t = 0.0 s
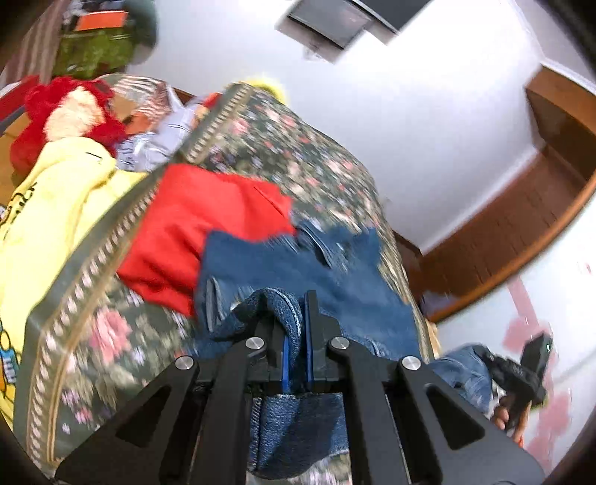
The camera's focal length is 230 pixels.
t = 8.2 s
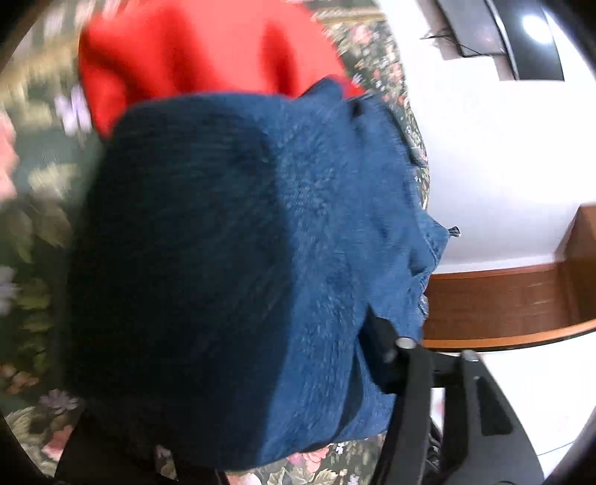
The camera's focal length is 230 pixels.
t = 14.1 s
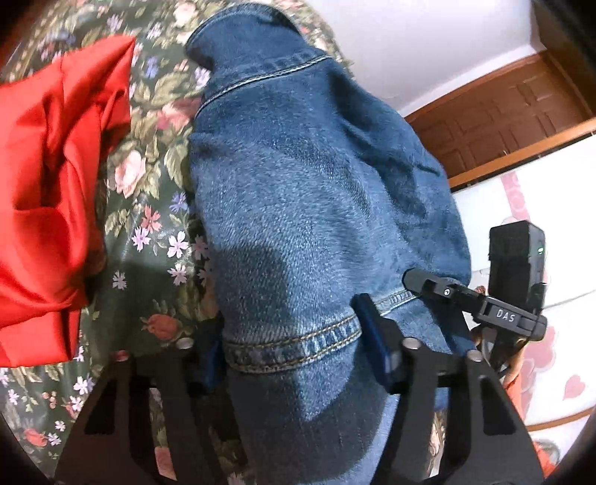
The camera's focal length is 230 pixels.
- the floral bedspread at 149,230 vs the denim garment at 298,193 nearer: the denim garment
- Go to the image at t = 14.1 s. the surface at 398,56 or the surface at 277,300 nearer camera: the surface at 277,300
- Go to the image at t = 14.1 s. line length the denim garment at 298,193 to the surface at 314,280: 4.2 centimetres
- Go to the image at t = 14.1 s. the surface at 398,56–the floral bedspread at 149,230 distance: 184.2 centimetres
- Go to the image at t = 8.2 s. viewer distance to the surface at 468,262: 184.4 centimetres
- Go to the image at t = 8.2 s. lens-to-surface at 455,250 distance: 181.0 centimetres
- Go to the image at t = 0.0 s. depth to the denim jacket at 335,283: 35.7 centimetres
